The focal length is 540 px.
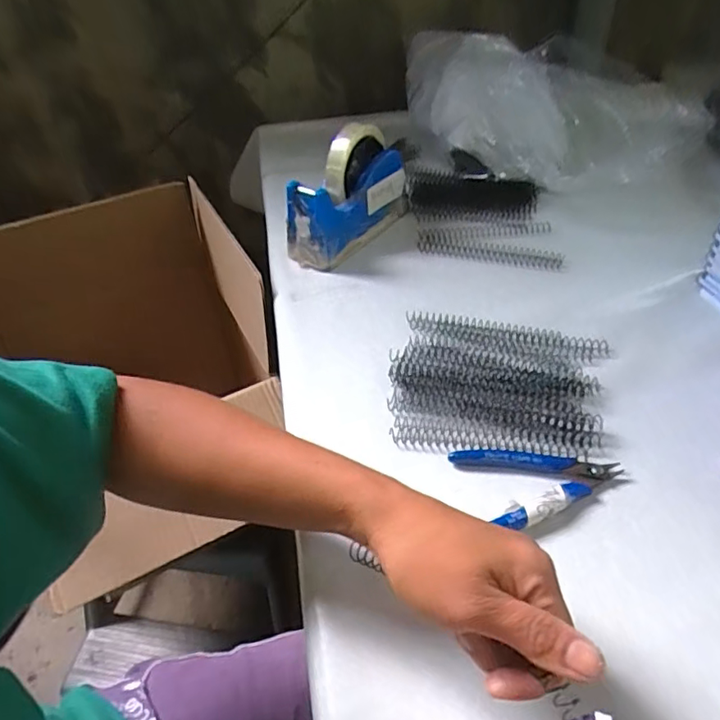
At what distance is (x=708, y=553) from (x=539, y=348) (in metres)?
0.205

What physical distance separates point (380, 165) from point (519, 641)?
50.5 centimetres

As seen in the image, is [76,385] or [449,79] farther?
[449,79]

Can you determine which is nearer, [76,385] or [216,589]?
[76,385]

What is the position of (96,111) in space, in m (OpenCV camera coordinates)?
(-0.451, -0.426, 0.930)

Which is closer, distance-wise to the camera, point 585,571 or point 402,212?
point 585,571

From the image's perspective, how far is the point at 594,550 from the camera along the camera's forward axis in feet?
1.172

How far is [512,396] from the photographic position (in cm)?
45.1

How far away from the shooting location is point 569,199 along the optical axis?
2.115 feet

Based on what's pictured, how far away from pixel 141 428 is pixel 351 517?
13.7cm

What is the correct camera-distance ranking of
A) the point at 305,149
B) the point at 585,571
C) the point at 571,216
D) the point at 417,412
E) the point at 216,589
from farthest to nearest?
the point at 216,589
the point at 305,149
the point at 571,216
the point at 417,412
the point at 585,571

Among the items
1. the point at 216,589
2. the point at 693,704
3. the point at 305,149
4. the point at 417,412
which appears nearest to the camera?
the point at 693,704

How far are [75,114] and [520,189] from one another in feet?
2.441

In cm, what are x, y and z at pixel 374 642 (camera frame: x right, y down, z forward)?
(0.8, 16.5, 31.8)

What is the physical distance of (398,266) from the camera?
599 mm

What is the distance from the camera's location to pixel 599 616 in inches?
12.90

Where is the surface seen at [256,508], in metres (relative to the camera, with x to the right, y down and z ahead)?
(-0.059, 0.084, 0.308)

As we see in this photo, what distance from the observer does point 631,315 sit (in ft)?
1.724

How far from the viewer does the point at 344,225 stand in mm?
580

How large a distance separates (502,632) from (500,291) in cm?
39.1

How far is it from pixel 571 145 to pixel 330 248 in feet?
1.199

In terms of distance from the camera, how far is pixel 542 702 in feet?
0.974

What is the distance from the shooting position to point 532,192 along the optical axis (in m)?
0.656
